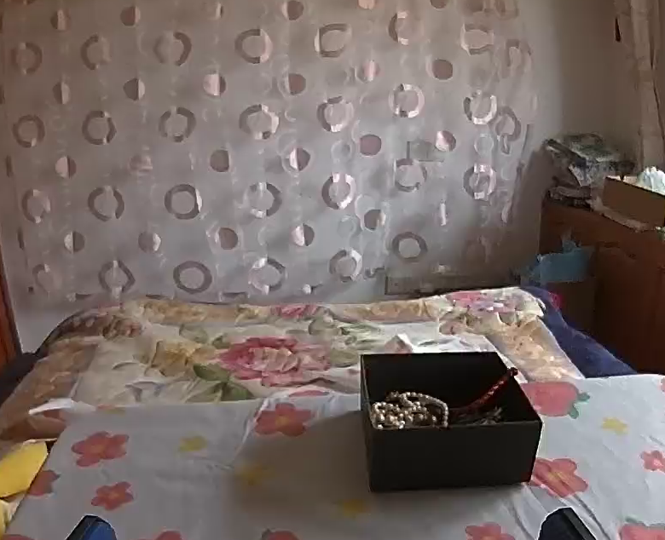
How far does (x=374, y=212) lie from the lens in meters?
2.245

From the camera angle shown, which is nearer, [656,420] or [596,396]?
[656,420]

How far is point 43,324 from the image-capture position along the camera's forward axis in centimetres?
210.7

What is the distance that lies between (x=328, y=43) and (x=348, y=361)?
56.20 inches

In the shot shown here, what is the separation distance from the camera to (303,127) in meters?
2.107

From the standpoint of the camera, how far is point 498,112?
2187 mm

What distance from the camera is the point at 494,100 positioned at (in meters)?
2.173

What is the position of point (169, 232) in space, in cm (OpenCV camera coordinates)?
(-67.5, -17.3, 212.1)

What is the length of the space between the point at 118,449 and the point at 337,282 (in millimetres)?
1893

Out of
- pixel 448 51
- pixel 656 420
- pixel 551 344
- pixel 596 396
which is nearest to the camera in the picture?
pixel 656 420

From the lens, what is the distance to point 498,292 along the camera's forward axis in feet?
5.143

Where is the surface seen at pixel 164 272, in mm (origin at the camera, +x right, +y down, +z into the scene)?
(-708, -6, 2158)

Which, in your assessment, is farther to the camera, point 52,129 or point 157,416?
point 52,129

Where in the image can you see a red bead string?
(491, 391)

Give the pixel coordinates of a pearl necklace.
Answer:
[406, 410]

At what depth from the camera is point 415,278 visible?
2340 mm

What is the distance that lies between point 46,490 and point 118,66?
1.971m

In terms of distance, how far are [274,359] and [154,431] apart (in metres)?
0.768

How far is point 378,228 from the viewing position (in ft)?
7.423

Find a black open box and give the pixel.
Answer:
[449, 426]

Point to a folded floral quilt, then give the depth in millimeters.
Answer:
(295, 345), 1300 millimeters
